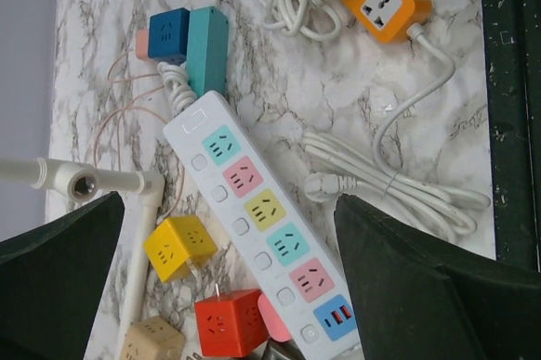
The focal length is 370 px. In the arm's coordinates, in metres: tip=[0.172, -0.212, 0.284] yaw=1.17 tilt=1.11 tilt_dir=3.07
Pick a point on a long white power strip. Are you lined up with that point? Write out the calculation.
Long white power strip: at (296, 270)
Going straight down, the gripper lands at: (383, 206)
Offset right in the picture ≈ -0.077 m
Offset up in the picture ≈ -0.063 m
Picture right, in the arm's axes = (cos(yaw), sin(yaw)) = (cos(1.17), sin(1.17)) = (0.390, 0.921)
Picture up, in the arm's axes = (-sin(yaw), cos(yaw)) = (-0.921, 0.390)
Move = offset right × picture right + offset up × picture up = -0.077 × (0.390, 0.921) + (-0.063) × (-0.921, 0.390) = (0.028, -0.095) m
Target = tip + move = (0.172, -0.212) + (0.028, -0.095) = (0.200, -0.307) m
Distance to move = √(0.028² + (-0.095)²) = 0.099 m
Lined up (within 0.02 m)? 0.099 ≥ 0.02, so no
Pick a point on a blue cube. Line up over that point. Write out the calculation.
Blue cube: at (167, 29)
Going straight down, the gripper lands at: (383, 206)
Offset right in the picture ≈ -0.237 m
Offset up in the picture ≈ 0.230 m
Picture right, in the arm's axes = (cos(yaw), sin(yaw)) = (cos(1.17), sin(1.17)) = (0.390, 0.921)
Picture up, in the arm's axes = (-sin(yaw), cos(yaw)) = (-0.921, 0.390)
Move = offset right × picture right + offset up × picture up = -0.237 × (0.390, 0.921) + 0.230 × (-0.921, 0.390) = (-0.304, -0.129) m
Target = tip + move = (0.172, -0.212) + (-0.304, -0.129) = (-0.132, -0.341) m
Distance to move = √((-0.304)² + (-0.129)²) = 0.330 m
Lined up before moving (within 0.02 m)? 0.330 ≥ 0.02, so no
